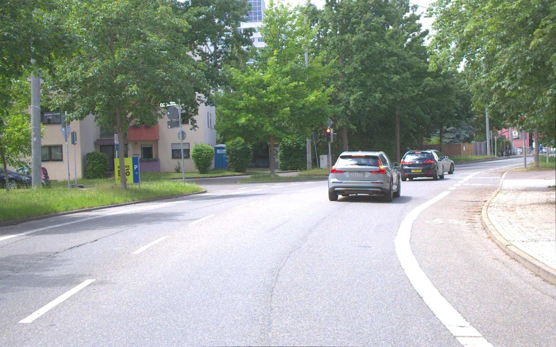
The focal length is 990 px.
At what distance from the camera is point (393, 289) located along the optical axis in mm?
11316

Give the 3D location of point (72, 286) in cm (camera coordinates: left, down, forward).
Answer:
(235, 135, 1147)

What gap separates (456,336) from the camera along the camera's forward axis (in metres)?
8.53

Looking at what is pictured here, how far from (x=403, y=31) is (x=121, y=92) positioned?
138 feet

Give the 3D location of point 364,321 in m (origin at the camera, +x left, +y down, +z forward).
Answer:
(-0.82, 1.40, 9.17)

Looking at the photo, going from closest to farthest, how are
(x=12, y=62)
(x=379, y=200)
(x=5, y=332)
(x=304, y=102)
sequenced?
1. (x=5, y=332)
2. (x=12, y=62)
3. (x=379, y=200)
4. (x=304, y=102)

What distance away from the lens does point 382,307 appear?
10123 mm

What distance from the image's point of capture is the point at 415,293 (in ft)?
36.4

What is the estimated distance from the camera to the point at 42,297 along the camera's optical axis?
10.5 m

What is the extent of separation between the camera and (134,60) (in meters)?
35.3

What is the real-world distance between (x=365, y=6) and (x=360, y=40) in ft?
13.1

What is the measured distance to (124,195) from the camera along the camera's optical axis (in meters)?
34.5

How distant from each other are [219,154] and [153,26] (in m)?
37.2

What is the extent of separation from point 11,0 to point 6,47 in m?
1.21

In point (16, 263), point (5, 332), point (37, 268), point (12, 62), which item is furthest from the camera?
point (12, 62)

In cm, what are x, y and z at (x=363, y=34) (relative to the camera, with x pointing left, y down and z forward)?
(-630, -975, 7171)

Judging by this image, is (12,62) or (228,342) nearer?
(228,342)

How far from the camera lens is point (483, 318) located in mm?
9476

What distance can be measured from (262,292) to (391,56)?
60.5 m

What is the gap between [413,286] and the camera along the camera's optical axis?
38.2 ft

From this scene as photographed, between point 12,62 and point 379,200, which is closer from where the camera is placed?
point 12,62

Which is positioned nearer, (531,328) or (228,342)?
(228,342)

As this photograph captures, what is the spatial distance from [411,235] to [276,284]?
24.1 feet
